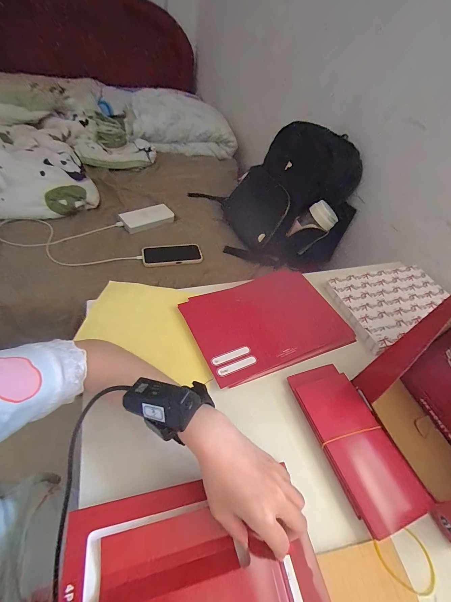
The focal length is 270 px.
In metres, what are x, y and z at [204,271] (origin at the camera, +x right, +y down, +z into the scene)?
(-0.061, -0.084, 0.759)

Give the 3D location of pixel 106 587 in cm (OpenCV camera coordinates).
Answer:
(-10.5, 25.2, 23.5)

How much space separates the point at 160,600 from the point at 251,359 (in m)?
0.271

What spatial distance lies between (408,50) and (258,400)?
0.856m

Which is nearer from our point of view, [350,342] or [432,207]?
[350,342]

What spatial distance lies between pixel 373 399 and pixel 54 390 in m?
0.398

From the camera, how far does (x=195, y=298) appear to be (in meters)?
0.492

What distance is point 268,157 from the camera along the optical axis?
879mm

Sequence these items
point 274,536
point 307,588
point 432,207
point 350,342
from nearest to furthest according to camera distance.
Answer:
point 274,536
point 307,588
point 350,342
point 432,207

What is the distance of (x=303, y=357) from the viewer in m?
0.445

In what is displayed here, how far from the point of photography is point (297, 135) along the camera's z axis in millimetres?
807

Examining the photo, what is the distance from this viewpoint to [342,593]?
0.865 feet

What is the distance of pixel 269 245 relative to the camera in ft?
2.657

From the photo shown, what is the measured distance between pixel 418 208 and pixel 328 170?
26.0 cm

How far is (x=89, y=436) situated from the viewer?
0.321 meters

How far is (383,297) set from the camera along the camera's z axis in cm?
55.1

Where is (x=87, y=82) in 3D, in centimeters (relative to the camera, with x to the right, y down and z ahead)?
(-78.8, -124.8, 153.0)

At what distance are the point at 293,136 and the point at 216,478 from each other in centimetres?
90.2

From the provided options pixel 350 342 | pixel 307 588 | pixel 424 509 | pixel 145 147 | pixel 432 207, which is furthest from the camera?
pixel 145 147

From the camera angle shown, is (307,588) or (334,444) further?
(334,444)

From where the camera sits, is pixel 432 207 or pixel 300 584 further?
pixel 432 207

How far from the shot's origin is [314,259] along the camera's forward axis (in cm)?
89.1

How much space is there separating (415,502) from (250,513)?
21.1 cm
